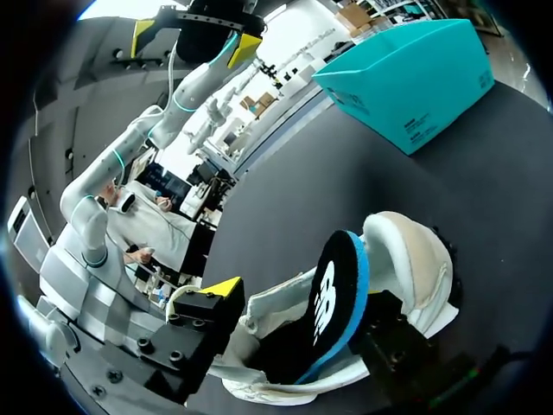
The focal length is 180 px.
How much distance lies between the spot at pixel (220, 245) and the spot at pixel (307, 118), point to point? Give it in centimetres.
About 59.4 centimetres, straight-line.
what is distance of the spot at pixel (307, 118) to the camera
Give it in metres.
It's about 0.677 metres away.
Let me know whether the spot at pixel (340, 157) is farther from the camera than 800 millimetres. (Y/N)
N.
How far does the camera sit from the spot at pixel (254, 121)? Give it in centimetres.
The spot at pixel (254, 121) sits about 395.2 centimetres away.
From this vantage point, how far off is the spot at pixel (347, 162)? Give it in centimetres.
Roughly 31.8 centimetres.
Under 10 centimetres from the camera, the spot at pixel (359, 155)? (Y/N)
N.
